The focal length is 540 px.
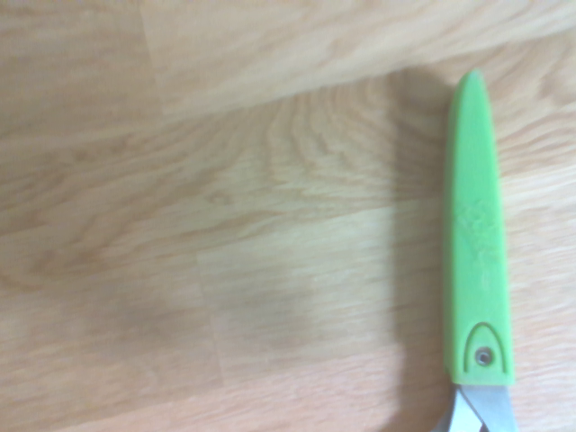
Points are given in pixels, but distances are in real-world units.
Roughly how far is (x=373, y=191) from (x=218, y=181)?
0.058 m

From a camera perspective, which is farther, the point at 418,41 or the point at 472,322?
the point at 418,41

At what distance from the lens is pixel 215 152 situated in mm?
207

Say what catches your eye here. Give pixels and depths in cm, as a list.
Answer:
- green cover (477, 252): 18.2 cm

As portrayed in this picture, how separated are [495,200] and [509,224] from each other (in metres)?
0.025

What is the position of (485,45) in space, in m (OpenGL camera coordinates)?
(0.075, 0.064, -0.211)

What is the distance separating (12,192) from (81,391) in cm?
7.8

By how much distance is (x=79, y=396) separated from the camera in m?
0.197

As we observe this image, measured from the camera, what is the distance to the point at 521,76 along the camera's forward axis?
0.687 ft

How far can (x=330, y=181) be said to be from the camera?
20.5cm

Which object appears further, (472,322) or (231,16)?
(231,16)

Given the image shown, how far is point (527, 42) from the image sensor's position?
211 millimetres

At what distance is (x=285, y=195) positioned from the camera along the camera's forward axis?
205 millimetres

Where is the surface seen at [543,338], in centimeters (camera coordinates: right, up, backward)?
(9.1, -4.6, -19.8)

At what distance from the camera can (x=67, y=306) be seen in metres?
0.201

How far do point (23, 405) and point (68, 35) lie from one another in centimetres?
13.8

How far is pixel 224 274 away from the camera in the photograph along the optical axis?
0.202 metres
